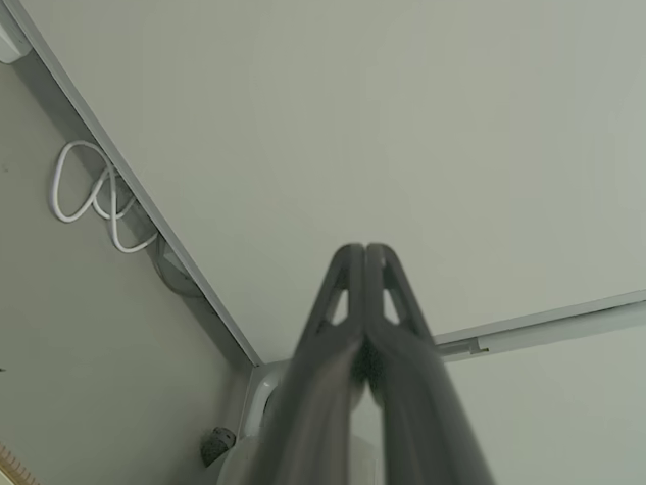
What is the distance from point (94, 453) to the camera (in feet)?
2.254

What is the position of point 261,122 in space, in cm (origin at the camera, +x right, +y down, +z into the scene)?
(-8.4, -17.0, 70.9)

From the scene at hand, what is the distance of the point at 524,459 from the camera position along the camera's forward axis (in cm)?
109.8

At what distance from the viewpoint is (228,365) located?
1.034 metres

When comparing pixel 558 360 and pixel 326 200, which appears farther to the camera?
pixel 558 360

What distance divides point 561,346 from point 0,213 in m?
0.902

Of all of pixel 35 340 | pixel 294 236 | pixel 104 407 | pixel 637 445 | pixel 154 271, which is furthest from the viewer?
pixel 637 445

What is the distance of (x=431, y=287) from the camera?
0.845 m

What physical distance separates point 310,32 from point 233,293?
47.1 cm

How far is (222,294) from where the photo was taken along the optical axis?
2.983 feet

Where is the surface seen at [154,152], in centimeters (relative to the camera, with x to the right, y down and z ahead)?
(-24.5, -13.3, 75.9)

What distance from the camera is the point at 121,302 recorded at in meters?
0.807

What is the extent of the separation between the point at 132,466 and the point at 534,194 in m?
0.703

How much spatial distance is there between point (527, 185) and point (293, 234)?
0.372 metres

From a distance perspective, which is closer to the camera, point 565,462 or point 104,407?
point 104,407

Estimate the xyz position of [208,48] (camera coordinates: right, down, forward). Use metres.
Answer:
(-0.147, -0.253, 0.658)

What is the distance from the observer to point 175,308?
0.921 metres

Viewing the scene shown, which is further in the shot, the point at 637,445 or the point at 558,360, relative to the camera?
the point at 637,445

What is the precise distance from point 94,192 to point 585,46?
0.736 m

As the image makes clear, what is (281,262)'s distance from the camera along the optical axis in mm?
854

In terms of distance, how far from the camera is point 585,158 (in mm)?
681

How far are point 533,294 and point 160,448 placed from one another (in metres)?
0.652

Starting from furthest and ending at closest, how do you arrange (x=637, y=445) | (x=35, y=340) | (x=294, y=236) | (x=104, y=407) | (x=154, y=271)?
(x=637, y=445), (x=154, y=271), (x=294, y=236), (x=104, y=407), (x=35, y=340)
